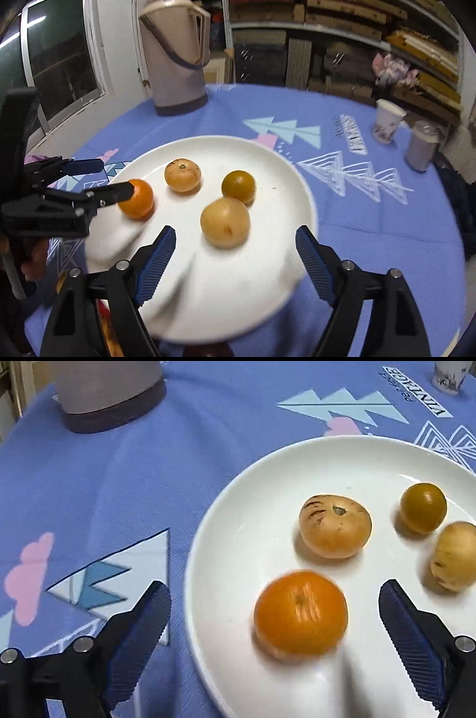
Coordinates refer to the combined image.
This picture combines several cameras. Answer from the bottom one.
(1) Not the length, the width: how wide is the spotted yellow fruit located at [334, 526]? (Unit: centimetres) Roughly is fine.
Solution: 5 cm
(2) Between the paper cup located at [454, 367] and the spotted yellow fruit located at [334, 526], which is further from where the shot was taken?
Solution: the paper cup
